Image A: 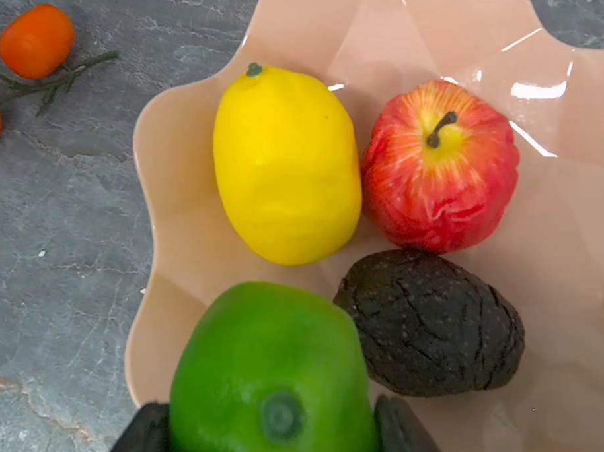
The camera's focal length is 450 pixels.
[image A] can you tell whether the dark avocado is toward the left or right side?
Right

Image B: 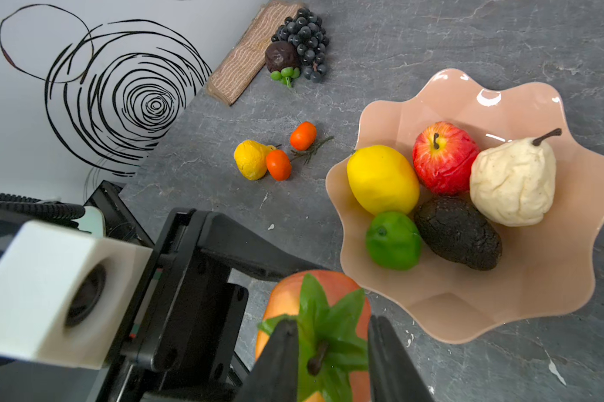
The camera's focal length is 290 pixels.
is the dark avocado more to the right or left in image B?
Right

